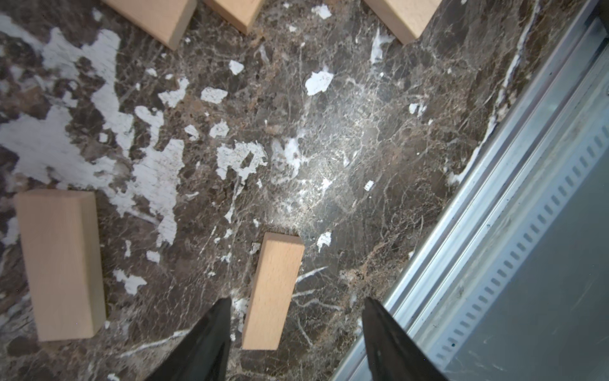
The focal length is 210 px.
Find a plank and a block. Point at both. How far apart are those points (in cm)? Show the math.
Plank: pixel (161, 16), depth: about 10.6 cm
Block: pixel (55, 215), depth: about 11.7 cm
Gap in the image plane: about 11.5 cm
Depth gap = 11.7 - 10.6 = 1.1 cm
Straight-line distance = sqrt(gap in the image plane^2 + depth gap^2) = sqrt(11.5^2 + 1.1^2) = 11.6 cm
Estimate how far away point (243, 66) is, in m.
0.132
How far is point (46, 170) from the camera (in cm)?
12.3
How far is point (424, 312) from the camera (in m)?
0.217
